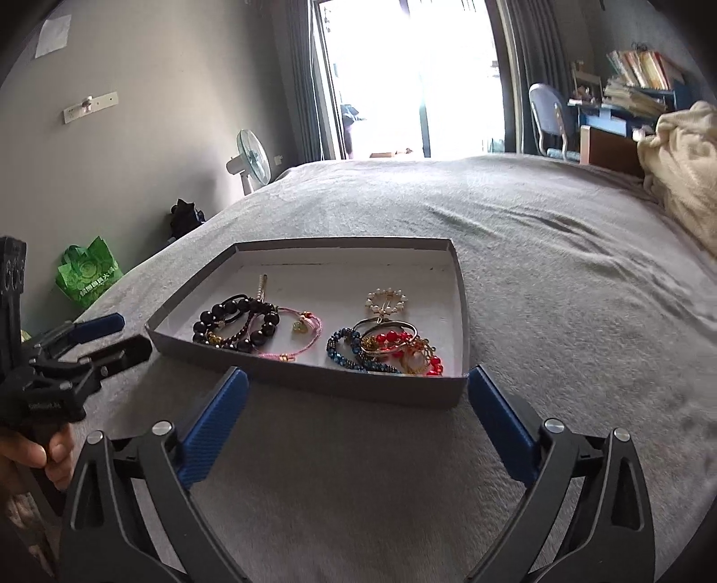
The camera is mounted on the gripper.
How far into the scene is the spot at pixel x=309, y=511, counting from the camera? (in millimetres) 118
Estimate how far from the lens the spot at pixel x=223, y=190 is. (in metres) 1.684
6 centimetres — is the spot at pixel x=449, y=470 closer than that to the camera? no
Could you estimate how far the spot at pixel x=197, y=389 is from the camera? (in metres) 0.196
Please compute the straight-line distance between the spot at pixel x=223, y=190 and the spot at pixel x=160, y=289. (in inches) 64.3
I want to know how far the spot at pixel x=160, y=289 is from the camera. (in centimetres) 35.5
